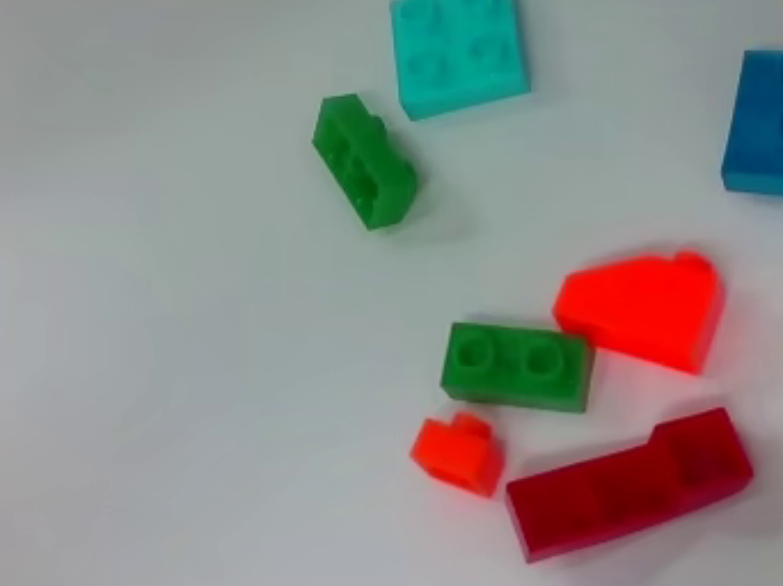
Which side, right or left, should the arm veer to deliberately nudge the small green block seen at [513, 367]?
Right

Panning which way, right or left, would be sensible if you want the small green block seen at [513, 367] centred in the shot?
Right

